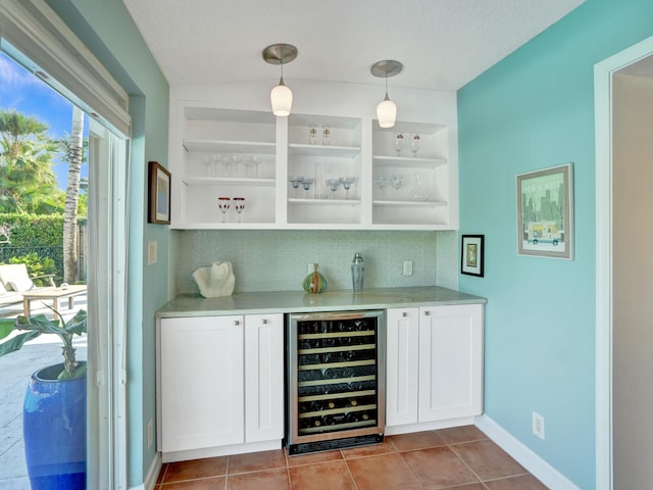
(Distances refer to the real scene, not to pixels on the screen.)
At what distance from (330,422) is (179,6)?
237 centimetres

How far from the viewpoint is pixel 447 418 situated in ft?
7.72

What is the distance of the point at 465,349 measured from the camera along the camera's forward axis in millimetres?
2379

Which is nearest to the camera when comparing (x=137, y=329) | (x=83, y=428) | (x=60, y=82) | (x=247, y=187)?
(x=60, y=82)

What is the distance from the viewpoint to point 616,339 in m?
1.53

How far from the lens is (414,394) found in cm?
230

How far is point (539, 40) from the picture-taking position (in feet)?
6.26

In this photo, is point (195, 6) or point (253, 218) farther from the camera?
point (253, 218)

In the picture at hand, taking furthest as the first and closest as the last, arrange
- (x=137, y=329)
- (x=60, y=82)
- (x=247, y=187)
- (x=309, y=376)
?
(x=247, y=187), (x=309, y=376), (x=137, y=329), (x=60, y=82)

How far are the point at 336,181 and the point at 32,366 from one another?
1.99 metres

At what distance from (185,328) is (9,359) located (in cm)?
107

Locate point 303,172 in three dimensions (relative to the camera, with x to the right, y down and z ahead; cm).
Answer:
(-18, -56, 272)

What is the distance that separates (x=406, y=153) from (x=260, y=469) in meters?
2.40

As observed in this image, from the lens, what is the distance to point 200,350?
2.02 metres

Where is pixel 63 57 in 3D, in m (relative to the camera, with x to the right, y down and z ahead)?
(-0.81, -0.58, 1.09)

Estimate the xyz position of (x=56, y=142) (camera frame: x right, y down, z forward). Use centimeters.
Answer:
(-90, -34, 117)

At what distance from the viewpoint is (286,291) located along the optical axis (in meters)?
2.69

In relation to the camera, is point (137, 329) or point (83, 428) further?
point (137, 329)

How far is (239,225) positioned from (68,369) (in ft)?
4.19

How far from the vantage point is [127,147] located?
1680 millimetres

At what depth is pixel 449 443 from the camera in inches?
89.5

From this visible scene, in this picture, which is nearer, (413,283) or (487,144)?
(487,144)

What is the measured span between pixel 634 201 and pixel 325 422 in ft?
6.57
